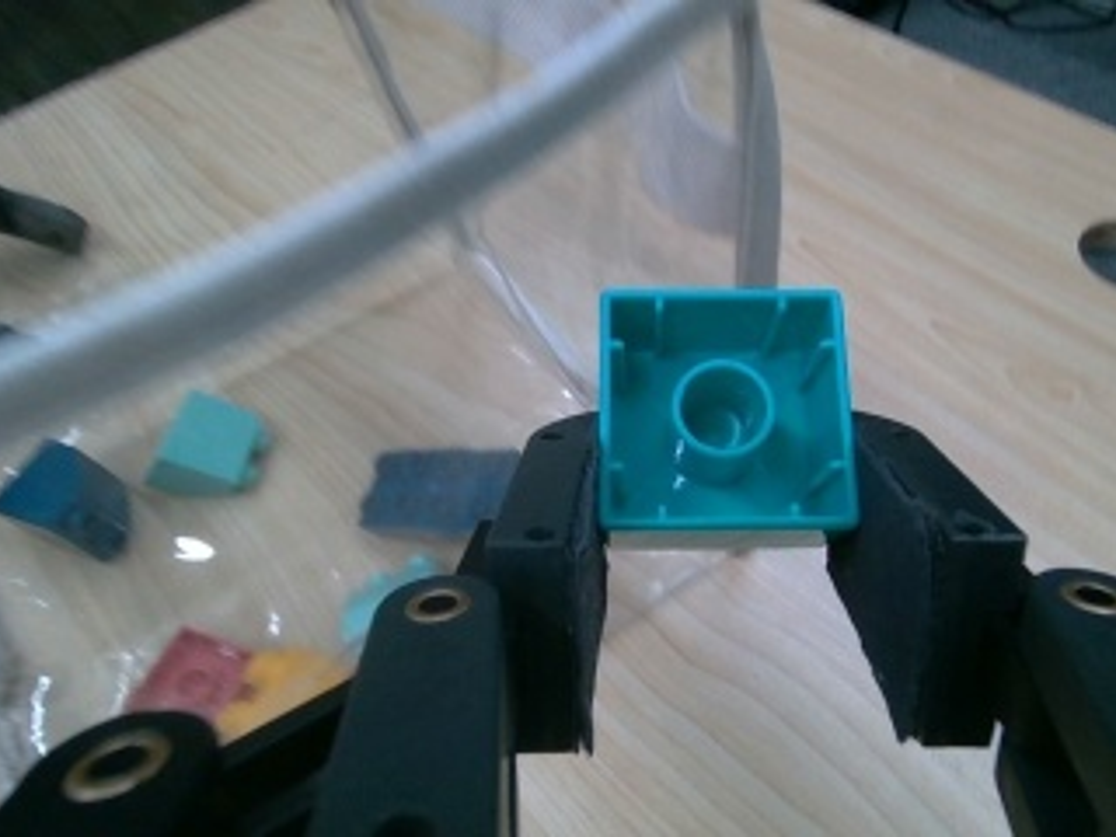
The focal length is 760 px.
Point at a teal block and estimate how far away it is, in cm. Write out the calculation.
Location: (217, 441)
Opposite edges: (196, 494), (227, 401)
Apparent size = √((227 - 196)² + (494 - 401)²) = 98 px
Actual size ≈ 3.8 cm
Depth = focal length × actual size / apparent size = 760 × 3.8 / 98 = 29.5 cm
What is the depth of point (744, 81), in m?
0.134
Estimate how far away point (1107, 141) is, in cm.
40.6
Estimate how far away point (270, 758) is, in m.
0.060
